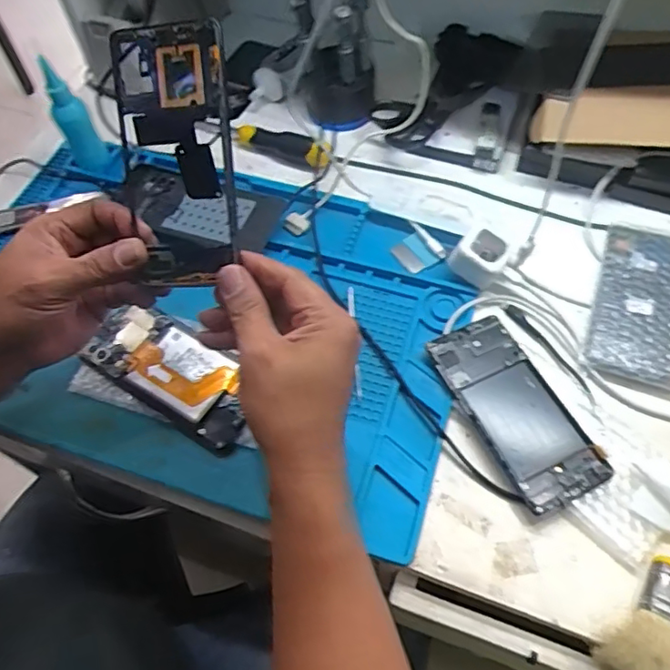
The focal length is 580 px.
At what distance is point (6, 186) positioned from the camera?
0.652 metres

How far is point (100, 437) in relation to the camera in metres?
0.470

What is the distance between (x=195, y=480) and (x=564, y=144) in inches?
17.76

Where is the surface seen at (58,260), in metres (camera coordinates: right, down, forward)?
(-0.190, -0.051, 0.396)

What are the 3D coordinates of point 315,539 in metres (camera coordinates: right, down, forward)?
(-0.011, 0.118, 0.332)

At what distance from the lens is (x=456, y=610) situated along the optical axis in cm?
41.1

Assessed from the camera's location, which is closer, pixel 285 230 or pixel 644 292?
pixel 644 292

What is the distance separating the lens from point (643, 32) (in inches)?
22.97

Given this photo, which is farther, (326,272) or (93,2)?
(93,2)

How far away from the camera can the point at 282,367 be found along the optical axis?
0.333 metres

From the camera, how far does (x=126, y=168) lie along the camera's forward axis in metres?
0.633

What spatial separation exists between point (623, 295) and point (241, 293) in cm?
34.5

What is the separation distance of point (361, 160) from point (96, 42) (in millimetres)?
372

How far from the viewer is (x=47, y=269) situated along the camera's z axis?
388 mm

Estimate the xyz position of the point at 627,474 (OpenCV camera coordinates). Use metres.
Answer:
(0.220, 0.105, 0.432)

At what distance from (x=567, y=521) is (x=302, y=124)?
1.660ft

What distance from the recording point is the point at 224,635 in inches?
22.06

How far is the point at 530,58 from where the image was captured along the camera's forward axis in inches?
24.60

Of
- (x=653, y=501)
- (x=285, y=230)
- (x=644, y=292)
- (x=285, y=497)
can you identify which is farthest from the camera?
(x=285, y=230)

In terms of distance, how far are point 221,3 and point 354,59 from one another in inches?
17.42

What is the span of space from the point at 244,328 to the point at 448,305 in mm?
236

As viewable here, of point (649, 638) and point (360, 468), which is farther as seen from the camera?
point (360, 468)

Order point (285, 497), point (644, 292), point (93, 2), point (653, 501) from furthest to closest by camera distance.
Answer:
1. point (93, 2)
2. point (644, 292)
3. point (653, 501)
4. point (285, 497)
